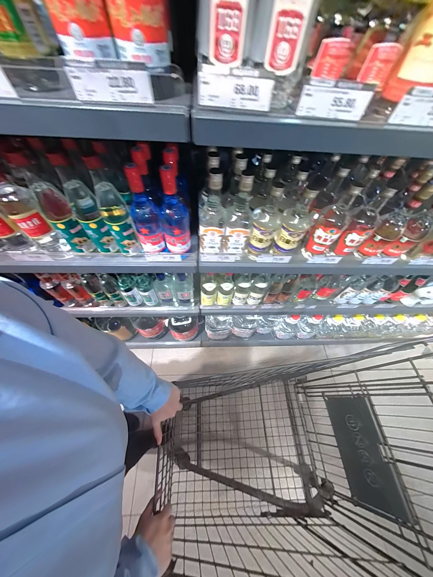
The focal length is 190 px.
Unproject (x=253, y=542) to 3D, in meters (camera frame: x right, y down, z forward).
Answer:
(0.093, 0.639, 0.474)

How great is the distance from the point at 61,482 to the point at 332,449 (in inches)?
30.57

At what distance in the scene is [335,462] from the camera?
1.991 ft

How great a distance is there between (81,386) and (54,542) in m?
0.12

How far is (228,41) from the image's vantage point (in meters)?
0.24

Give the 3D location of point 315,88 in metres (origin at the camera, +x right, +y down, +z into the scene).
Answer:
(0.137, -0.276, 0.261)

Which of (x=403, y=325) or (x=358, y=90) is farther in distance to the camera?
(x=403, y=325)

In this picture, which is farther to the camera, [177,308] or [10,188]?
[177,308]

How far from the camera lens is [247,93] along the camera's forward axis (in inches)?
10.33

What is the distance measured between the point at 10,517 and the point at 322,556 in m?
0.69

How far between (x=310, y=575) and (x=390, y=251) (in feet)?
2.67

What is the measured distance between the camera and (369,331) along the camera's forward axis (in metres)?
1.09

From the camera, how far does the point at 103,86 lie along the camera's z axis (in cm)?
25.6

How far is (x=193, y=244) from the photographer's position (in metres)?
0.61

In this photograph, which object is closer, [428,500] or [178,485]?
[428,500]

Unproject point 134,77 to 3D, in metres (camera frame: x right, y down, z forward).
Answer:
(-0.108, -0.278, 0.249)

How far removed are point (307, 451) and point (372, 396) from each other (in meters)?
0.35

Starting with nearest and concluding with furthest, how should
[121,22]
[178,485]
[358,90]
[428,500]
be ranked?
1. [121,22]
2. [358,90]
3. [428,500]
4. [178,485]

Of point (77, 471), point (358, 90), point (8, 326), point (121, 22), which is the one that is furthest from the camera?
point (358, 90)

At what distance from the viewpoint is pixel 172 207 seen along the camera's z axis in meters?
0.46

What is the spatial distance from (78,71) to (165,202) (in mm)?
226

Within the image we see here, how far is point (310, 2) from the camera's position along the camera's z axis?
21.3 centimetres

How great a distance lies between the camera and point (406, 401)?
0.47m
